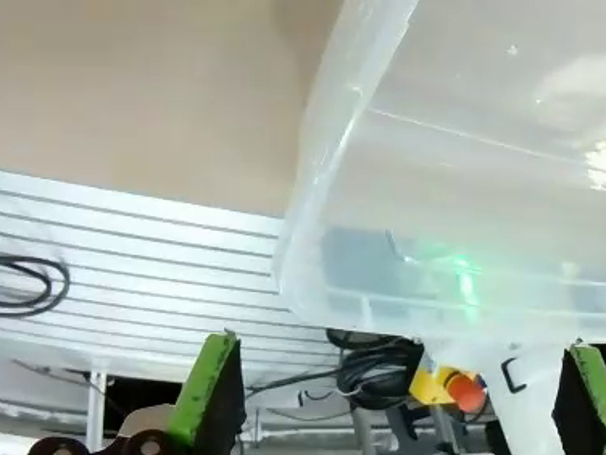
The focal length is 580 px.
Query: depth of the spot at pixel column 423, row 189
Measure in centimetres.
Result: 33.8cm.
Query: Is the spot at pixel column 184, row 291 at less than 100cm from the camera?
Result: Yes.
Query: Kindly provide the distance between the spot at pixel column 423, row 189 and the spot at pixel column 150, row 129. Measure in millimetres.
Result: 159mm.
